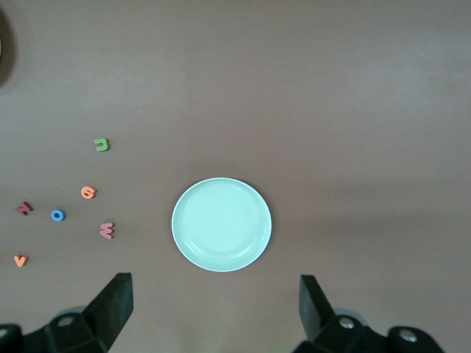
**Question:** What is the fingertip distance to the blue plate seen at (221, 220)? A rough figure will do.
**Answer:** 42 centimeters

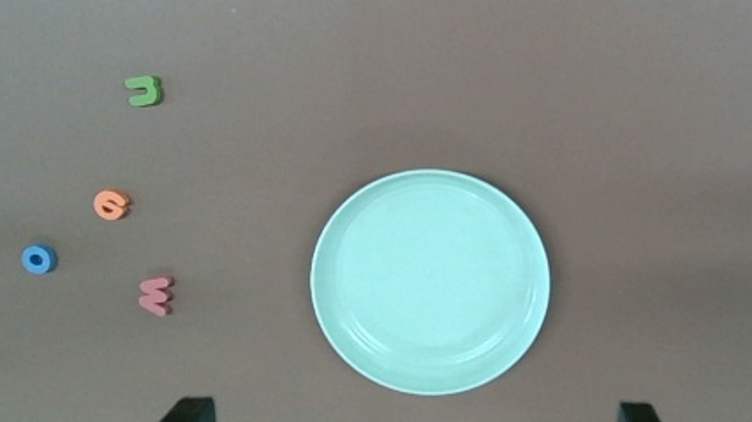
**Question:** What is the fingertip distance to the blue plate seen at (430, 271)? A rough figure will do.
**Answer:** 42 centimeters

